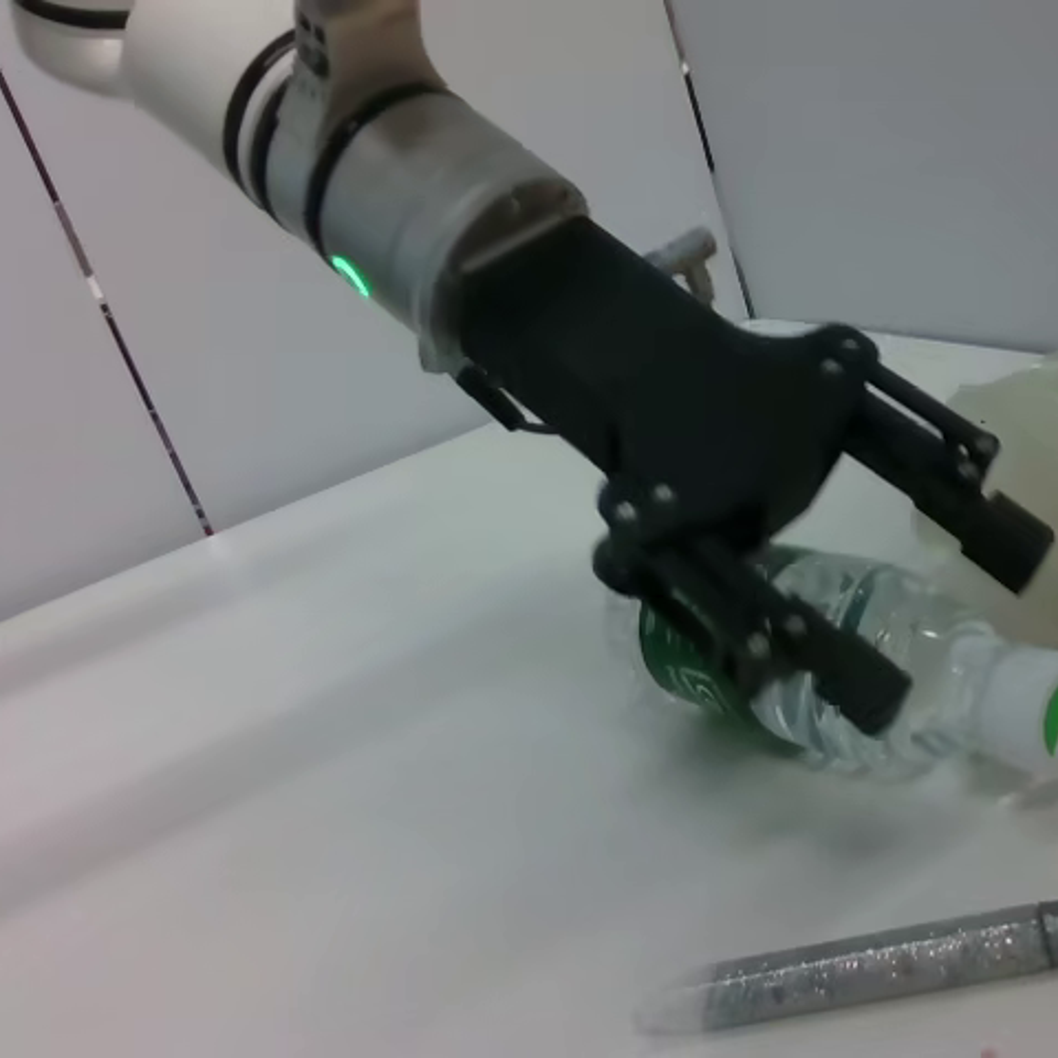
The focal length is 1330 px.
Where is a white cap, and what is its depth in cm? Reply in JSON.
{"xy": [1039, 699], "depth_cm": 33.9}
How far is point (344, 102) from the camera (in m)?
0.336
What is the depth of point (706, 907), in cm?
36.0
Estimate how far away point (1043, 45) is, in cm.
62.5
